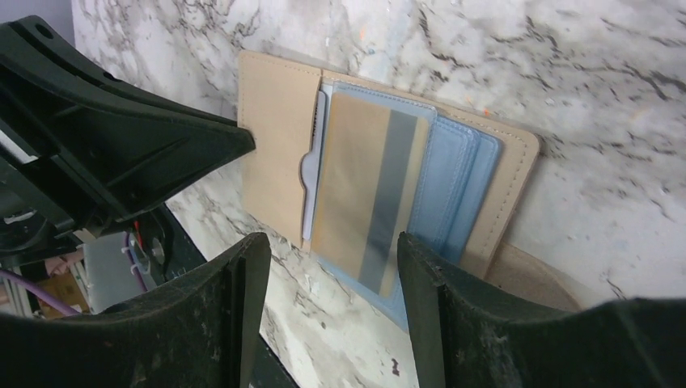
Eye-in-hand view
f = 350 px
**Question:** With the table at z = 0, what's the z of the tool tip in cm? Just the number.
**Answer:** 2.9

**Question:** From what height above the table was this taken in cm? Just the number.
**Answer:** 12.8

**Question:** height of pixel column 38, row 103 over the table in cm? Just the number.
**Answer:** 10.2

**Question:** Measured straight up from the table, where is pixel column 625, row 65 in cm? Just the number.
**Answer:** 0.0

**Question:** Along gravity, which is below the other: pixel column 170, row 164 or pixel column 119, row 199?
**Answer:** pixel column 170, row 164

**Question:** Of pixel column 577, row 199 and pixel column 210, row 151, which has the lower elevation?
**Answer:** pixel column 577, row 199

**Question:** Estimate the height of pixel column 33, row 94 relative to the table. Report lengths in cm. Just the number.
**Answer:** 10.3

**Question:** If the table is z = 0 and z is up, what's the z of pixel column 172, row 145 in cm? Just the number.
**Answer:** 5.0

